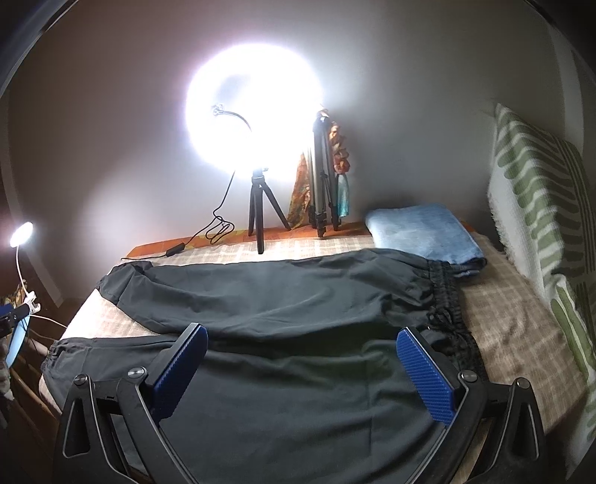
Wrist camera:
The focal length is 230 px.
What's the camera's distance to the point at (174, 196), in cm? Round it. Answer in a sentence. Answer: The point at (174, 196) lies at roughly 58 centimeters from the camera.
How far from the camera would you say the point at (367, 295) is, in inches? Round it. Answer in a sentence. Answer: The point at (367, 295) appears at a camera distance of 15 inches.
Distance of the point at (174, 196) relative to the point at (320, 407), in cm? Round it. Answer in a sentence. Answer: The straight-line distance between the point at (320, 407) and the point at (174, 196) is 63 centimeters.
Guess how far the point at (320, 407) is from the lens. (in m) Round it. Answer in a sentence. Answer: From the viewpoint of this photo, the point at (320, 407) is 0.24 meters away.
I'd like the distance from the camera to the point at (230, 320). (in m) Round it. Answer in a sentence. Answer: The point at (230, 320) appears at a camera distance of 0.36 meters.
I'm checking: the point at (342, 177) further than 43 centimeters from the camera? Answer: yes
